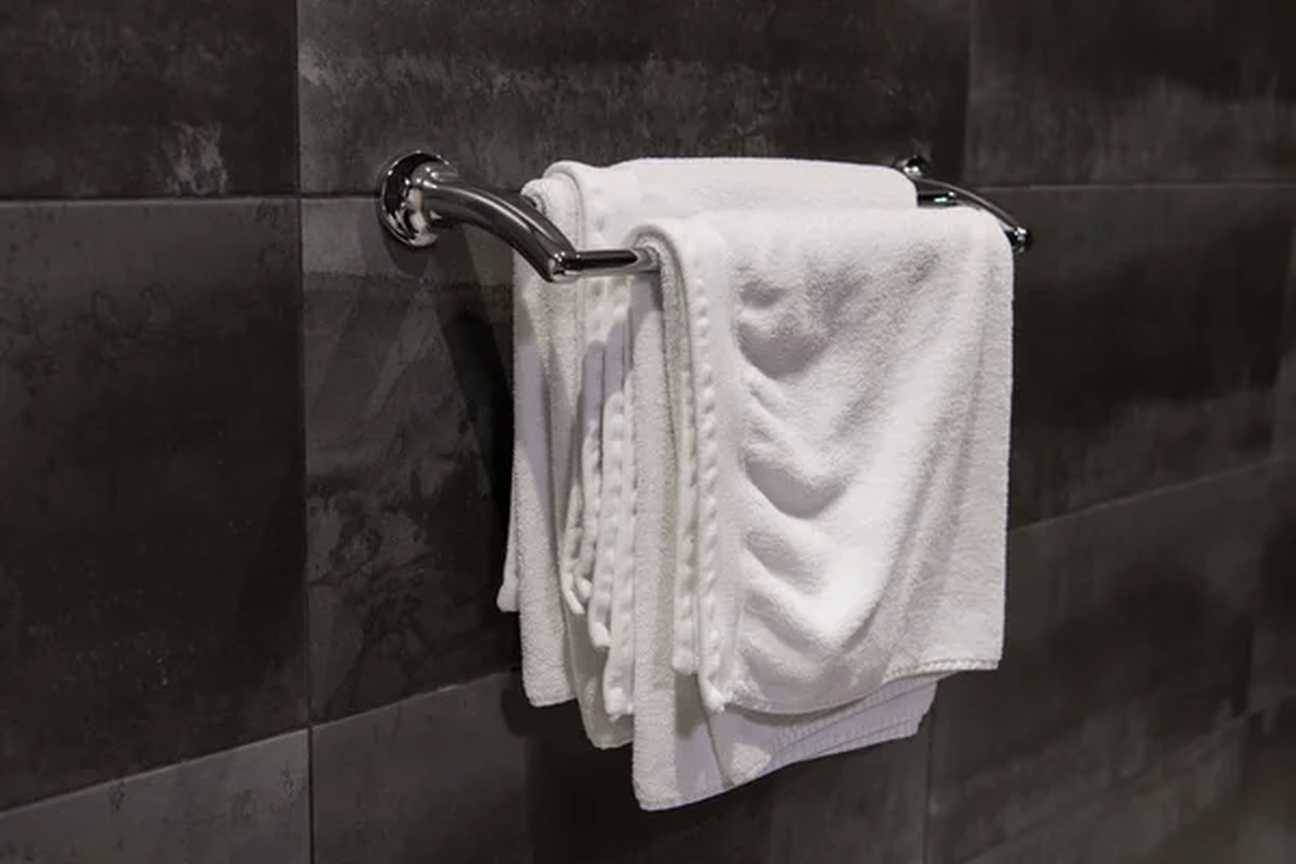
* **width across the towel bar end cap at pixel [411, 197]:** 0.06 metres
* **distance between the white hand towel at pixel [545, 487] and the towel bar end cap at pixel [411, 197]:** 0.22 metres
